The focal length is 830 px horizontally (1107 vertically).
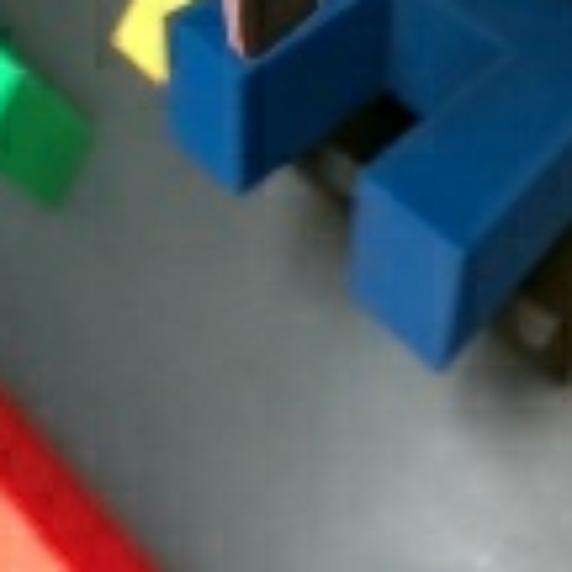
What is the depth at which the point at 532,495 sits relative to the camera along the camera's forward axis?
0.26m

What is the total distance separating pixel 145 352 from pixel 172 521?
5.1cm

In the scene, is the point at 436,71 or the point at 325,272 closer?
the point at 436,71

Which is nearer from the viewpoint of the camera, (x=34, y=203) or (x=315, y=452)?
(x=315, y=452)

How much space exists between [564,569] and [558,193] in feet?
0.30

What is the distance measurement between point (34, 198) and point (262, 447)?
13.6cm

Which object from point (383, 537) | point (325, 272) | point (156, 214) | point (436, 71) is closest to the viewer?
point (436, 71)

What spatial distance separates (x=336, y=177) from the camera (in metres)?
0.25

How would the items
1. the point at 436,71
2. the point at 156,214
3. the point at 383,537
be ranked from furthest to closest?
the point at 156,214 > the point at 383,537 > the point at 436,71

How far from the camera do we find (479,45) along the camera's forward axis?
0.24 meters

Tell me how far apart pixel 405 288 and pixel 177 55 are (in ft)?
0.27

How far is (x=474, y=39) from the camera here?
9.37 inches

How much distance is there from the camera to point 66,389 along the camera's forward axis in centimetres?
33.6

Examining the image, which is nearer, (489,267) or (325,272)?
(489,267)

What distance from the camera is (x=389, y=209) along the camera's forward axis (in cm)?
19.3

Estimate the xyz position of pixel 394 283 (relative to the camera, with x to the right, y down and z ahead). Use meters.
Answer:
(0.027, 0.000, 0.201)

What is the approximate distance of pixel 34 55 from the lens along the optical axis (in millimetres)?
379

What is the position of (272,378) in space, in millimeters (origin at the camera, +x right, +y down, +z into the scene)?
(-4, 25, 300)

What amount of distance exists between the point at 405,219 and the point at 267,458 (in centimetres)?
12.4

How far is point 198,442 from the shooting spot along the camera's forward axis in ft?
1.01

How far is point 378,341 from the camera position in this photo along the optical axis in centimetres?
28.6

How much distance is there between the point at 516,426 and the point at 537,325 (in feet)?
0.17

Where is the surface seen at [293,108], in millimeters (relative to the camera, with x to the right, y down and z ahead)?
(3, -38, 238)
